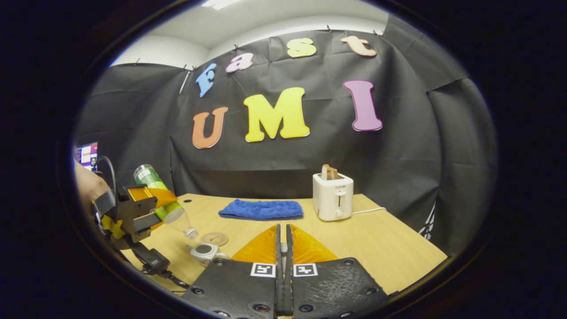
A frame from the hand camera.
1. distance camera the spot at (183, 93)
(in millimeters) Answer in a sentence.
The distance between the lens and the spot at (183, 93) is 979 mm.
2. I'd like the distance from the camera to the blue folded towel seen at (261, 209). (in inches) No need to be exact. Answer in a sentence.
In this image, the depth of the blue folded towel seen at (261, 209) is roughly 23 in.
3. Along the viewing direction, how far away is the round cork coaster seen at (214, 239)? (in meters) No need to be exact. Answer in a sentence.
The range from the camera to the round cork coaster seen at (214, 239) is 0.34 m.
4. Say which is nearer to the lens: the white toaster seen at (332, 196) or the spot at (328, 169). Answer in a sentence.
Of the white toaster seen at (332, 196) and the spot at (328, 169), the shallower in depth is the white toaster seen at (332, 196).
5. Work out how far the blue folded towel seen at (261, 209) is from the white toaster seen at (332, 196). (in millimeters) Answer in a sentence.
The direct distance between the blue folded towel seen at (261, 209) and the white toaster seen at (332, 196) works out to 312 mm.
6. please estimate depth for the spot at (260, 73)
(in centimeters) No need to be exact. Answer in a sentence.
The spot at (260, 73) has a depth from the camera of 75 cm.
